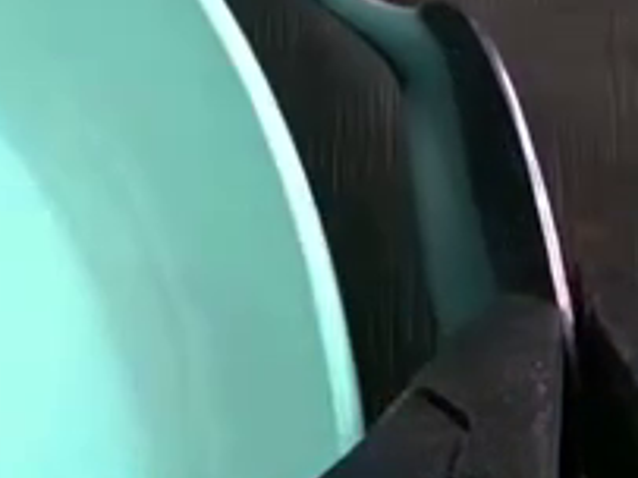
**Question:** Depth of pixel (x=353, y=259) from the viewer? Round it. Tell me briefly.
**Answer:** The camera is 0.15 m from pixel (x=353, y=259).

**Question:** nearer the camera? pixel (x=372, y=466) or pixel (x=535, y=297)
Tell me briefly.
**Answer:** Pixel (x=372, y=466), by the look of it.

**Question:** Depth estimate for pixel (x=595, y=347), please. Round it. Tell me briefly.
**Answer:** I'd estimate 0.08 m.

**Question:** Which one is closer up, pixel (x=466, y=99) or pixel (x=183, y=369)? Tell me briefly.
**Answer:** Pixel (x=466, y=99) is closer to the camera.

**Question:** Please report the distance between the lens and pixel (x=121, y=378). Round it. Tell me briefly.
**Answer:** Depth: 0.15 m.

**Question:** How much distance lies between pixel (x=466, y=99) and pixel (x=183, y=369), point to point? Round it. Tell me briefly.
**Answer:** 0.06 m or so.

